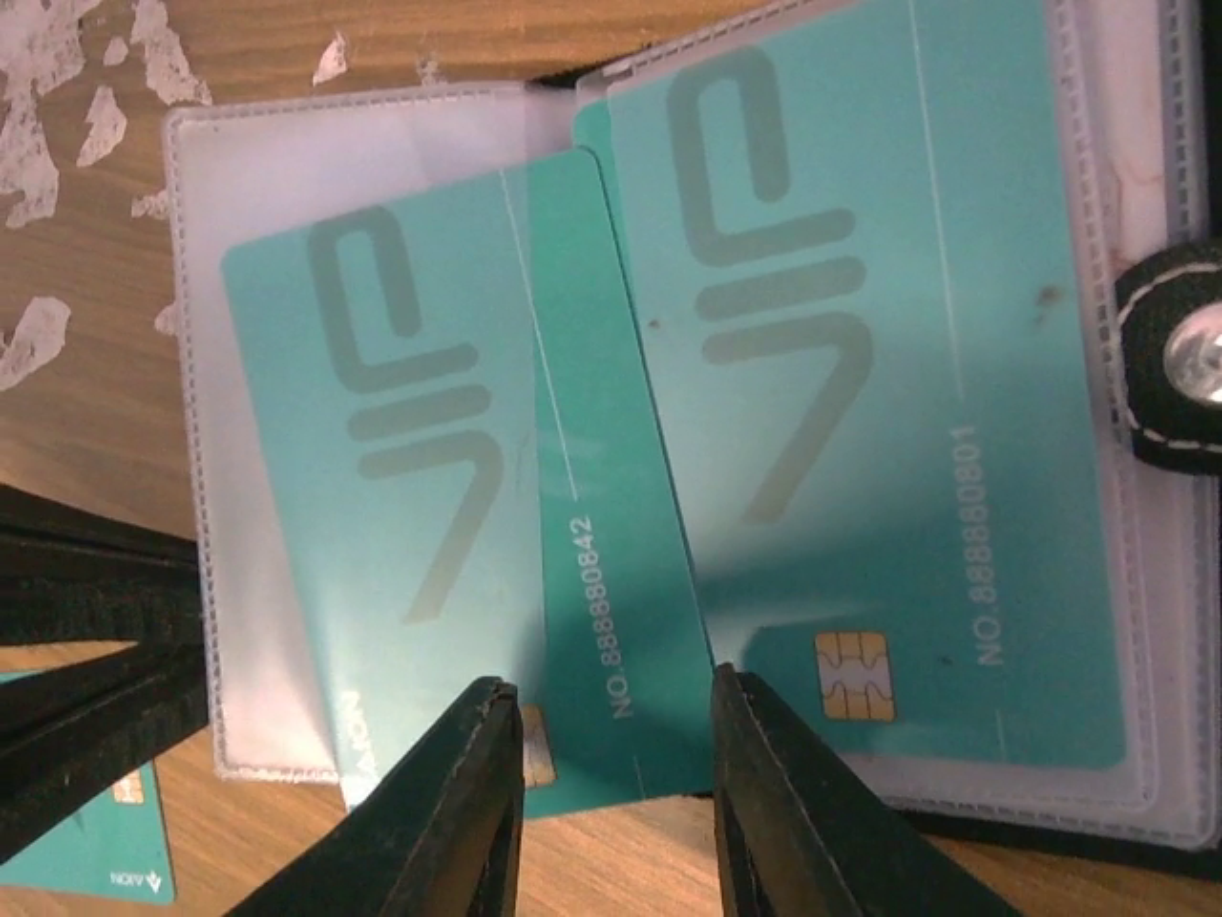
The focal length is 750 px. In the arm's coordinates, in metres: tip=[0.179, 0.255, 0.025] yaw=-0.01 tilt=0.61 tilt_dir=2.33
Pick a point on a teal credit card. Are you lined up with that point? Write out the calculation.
Teal credit card: at (842, 209)
Spot straight below the gripper: (627, 710)
Error right in the image: about 0.028 m
Error up in the image: about 0.061 m
Image right, in the arm's axes = (cos(yaw), sin(yaw)) = (cos(-0.01), sin(-0.01)) = (1.000, -0.010)
Image up, in the arm's axes = (-sin(yaw), cos(yaw)) = (0.010, 1.000)
Move = error right * image right + error up * image up = 0.028 * (1.000, -0.010) + 0.061 * (0.010, 1.000) = (0.029, 0.061) m
Target = tip + move = (0.179, 0.255) + (0.029, 0.061) = (0.208, 0.316) m
Distance to move = sqrt(0.029^2 + 0.061^2) = 0.068 m
Lined up (within 0.02 m)? 0.068 >= 0.02, so no
